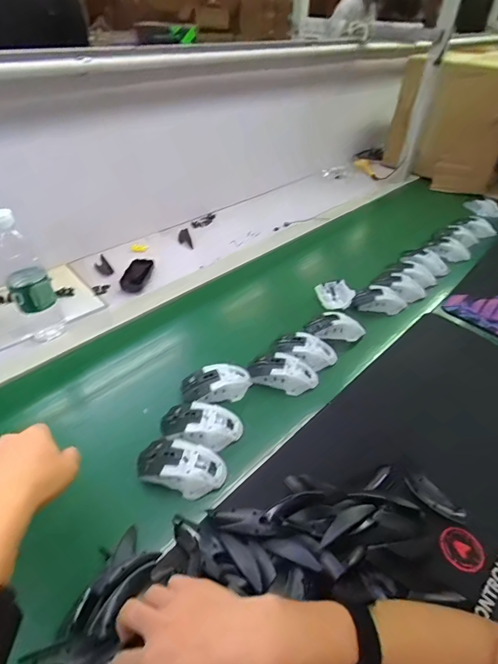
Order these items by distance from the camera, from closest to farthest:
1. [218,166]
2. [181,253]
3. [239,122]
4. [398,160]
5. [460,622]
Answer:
[460,622] < [181,253] < [398,160] < [239,122] < [218,166]

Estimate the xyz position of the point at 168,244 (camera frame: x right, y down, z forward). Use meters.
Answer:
(-0.233, -0.253, 1.082)

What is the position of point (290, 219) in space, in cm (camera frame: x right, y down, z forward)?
(19.8, -52.9, 176.6)

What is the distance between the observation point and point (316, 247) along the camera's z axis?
189.5cm

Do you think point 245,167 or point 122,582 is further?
point 245,167

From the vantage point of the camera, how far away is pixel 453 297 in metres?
0.901

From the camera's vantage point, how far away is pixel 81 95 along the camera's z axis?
142.1 centimetres

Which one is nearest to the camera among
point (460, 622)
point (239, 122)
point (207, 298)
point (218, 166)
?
point (460, 622)

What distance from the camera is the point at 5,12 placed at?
47.06 inches

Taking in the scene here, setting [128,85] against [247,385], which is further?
[128,85]

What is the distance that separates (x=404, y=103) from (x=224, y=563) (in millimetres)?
1413

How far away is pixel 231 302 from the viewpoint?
2480mm

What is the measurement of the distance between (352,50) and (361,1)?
3.651 feet

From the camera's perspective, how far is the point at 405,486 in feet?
1.622

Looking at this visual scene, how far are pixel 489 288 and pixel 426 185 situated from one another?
46.3 cm

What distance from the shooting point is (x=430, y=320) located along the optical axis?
0.801 meters

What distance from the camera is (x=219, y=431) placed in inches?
20.83

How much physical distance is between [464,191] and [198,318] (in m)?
1.703

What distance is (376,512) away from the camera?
1.432ft

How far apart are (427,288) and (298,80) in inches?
38.96

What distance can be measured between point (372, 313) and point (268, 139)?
116.4 cm

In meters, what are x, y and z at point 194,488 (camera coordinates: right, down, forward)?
(-0.069, 0.197, 0.473)

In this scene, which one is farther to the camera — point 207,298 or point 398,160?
point 207,298
